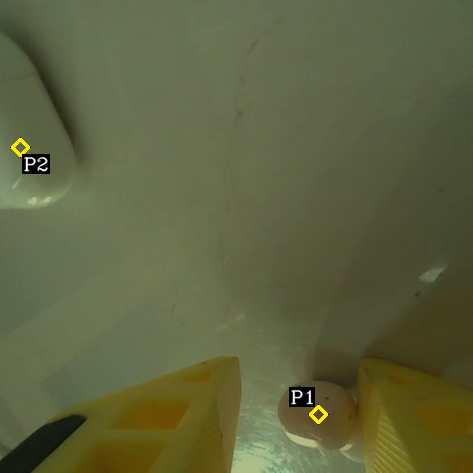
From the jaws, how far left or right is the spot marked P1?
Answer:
right 0.4 cm
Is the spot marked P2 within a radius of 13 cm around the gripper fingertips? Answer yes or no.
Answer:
yes
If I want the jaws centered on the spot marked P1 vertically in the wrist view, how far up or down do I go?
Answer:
down 0.4 cm
